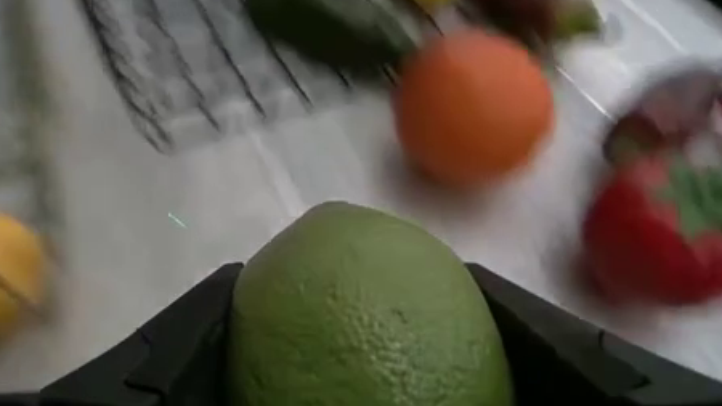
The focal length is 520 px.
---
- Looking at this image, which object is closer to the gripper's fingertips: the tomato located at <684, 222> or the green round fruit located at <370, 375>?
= green round fruit
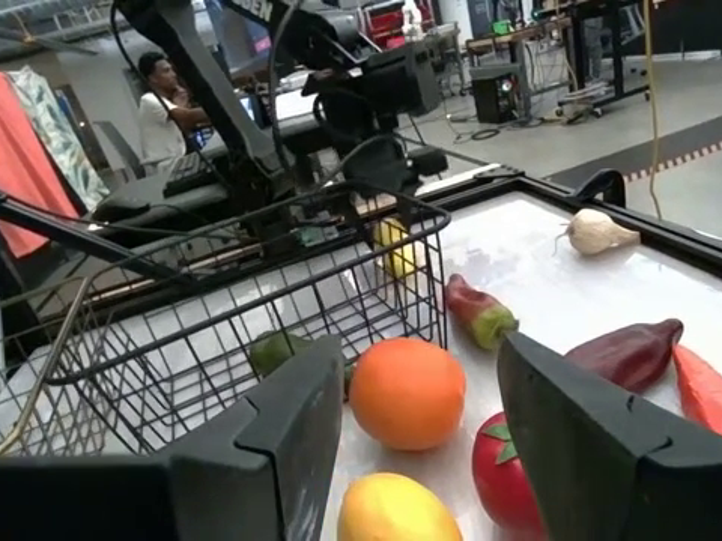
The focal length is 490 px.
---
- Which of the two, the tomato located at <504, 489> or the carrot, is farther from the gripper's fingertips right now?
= carrot
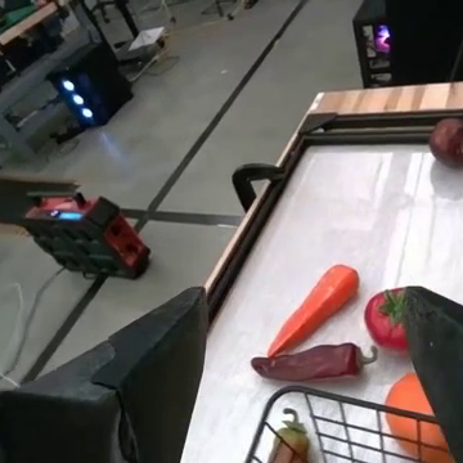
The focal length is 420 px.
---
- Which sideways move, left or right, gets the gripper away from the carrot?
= left
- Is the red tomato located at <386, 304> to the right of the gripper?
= Yes
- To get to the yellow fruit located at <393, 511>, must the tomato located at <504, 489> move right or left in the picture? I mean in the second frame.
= left
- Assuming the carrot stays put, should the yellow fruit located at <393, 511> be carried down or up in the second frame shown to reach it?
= up
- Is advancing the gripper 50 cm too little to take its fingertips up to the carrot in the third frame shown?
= No
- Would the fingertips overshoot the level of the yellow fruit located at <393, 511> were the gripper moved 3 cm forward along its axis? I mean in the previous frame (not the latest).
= No
